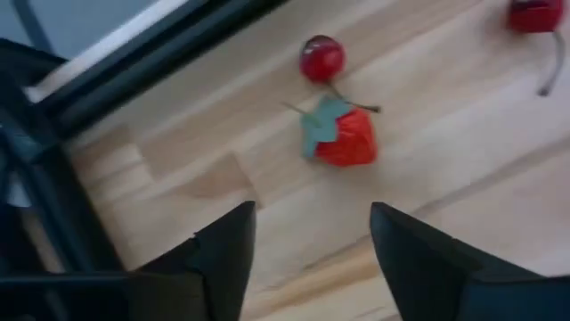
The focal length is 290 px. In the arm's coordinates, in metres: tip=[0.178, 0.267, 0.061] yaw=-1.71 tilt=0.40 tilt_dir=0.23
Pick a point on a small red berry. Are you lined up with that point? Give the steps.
Small red berry: at (323, 57)
Spot straight below the gripper: (320, 199)
Gap right in the picture ~ 0.004 m
Gap up in the picture ~ 0.073 m
Picture right, in the arm's axes = (cos(yaw), sin(yaw)) = (cos(-1.71), sin(-1.71)) = (-0.139, -0.990)
Picture up, in the arm's axes = (-sin(yaw), cos(yaw)) = (0.990, -0.139)
Move = gap right * picture right + gap up * picture up = 0.004 * (-0.139, -0.990) + 0.073 * (0.990, -0.139) = (0.072, -0.014) m
Target = tip + move = (0.178, 0.267) + (0.072, -0.014) = (0.250, 0.253) m
Distance to move = sqrt(0.072**2 + (-0.014)**2) = 0.073 m
Lined up (within 0.02 m)? 0.073 >= 0.02, so no
